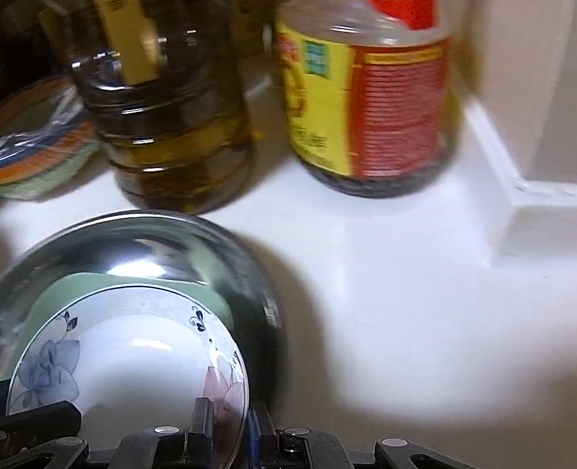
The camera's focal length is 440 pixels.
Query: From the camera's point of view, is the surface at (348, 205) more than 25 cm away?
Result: Yes
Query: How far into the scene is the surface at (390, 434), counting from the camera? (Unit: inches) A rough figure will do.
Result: 8 in
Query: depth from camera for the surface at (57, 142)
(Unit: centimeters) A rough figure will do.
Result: 32 cm
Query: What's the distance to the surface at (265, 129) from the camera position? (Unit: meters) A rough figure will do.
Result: 0.39 m
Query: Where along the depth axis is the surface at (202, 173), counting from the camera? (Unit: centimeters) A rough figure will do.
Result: 30 cm
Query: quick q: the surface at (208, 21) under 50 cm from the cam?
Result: Yes
